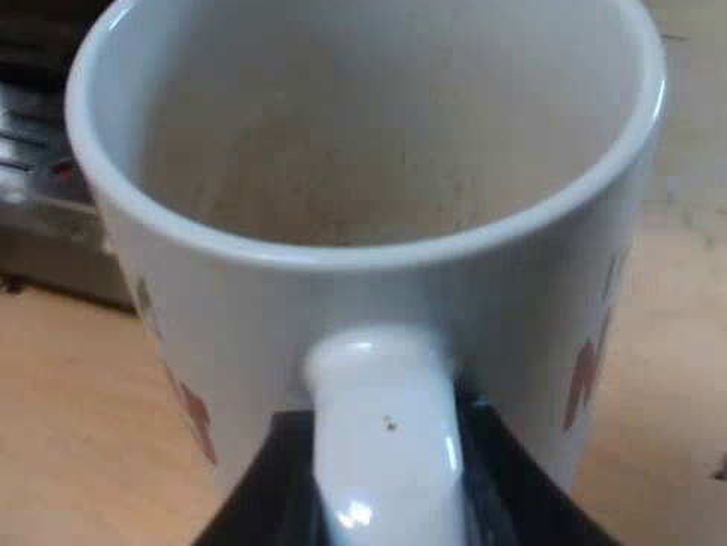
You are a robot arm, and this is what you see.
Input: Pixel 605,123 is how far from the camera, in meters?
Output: 0.138 m
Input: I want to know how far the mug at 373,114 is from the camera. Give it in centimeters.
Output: 17.6 cm
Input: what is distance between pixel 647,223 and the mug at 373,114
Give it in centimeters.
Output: 27.7 cm
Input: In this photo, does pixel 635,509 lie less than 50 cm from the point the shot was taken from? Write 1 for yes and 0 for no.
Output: 1
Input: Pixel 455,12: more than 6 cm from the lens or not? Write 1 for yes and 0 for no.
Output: 1
